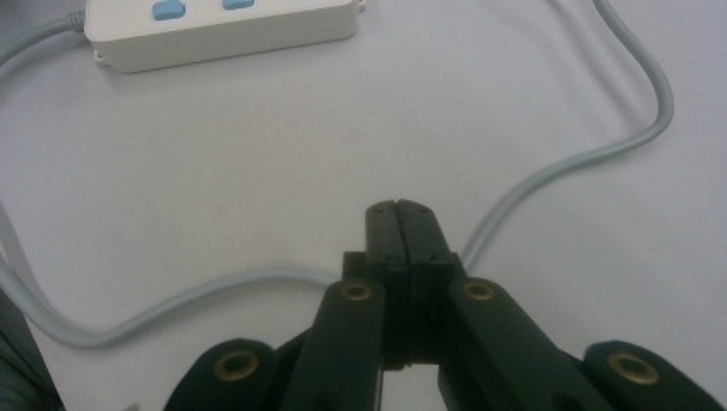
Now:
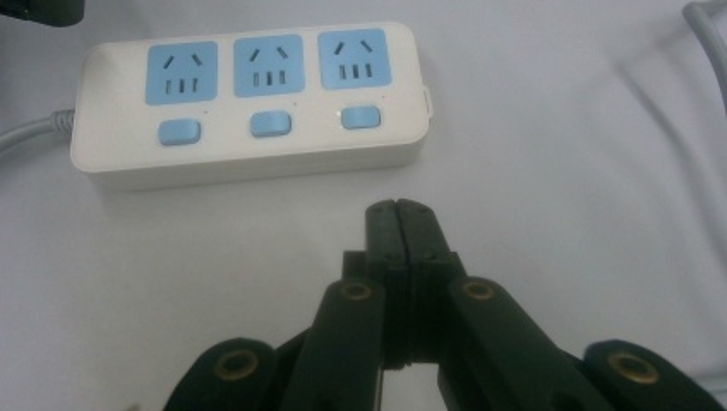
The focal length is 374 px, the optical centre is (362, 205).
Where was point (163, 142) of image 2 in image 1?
[156, 17]
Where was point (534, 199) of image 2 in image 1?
[450, 53]
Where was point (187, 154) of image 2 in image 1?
[176, 24]
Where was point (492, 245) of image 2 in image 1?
[421, 86]
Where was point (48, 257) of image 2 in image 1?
[68, 123]
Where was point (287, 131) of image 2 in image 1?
[251, 3]
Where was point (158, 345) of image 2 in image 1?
[160, 173]
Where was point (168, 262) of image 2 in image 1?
[165, 118]
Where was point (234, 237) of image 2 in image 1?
[216, 96]
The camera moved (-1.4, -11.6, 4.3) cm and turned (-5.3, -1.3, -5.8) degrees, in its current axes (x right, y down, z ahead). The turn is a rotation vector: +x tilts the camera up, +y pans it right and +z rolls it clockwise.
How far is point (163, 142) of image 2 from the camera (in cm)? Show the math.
Match in image 1: (156, 17)
Lens distortion: small
With the camera's turn undone = (156, 17) rotated by (5.3, 1.3, 5.8) degrees = (178, -47)
Disparity in y = -47 - 142 = -189 px
Pixels from centre = -47 - 205 = -252 px
Depth = (focal length × move down - pixels from centre × move ahead) / disparity = (374 × (-11.6) - (-252) × 4.3) / (-189) = (-4338.4 - (-1083.6)) / (-189) = -3254.8 / (-189) = 17.2 cm
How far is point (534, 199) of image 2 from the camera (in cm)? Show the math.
Match in image 1: (450, 53)
Lens distortion: small
With the camera's turn undone = (450, 53) rotated by (5.3, 1.3, 5.8) degrees = (480, 21)
Disparity in y = 21 - 199 = -178 px
Pixels from centre = 21 - 205 = -184 px
Depth = (focal length × move down - pixels from centre × move ahead) / disparity = (374 × (-11.6) - (-184) × 4.3) / (-178) = (-4338.4 - (-791.2)) / (-178) = -3547.2 / (-178) = 19.9 cm
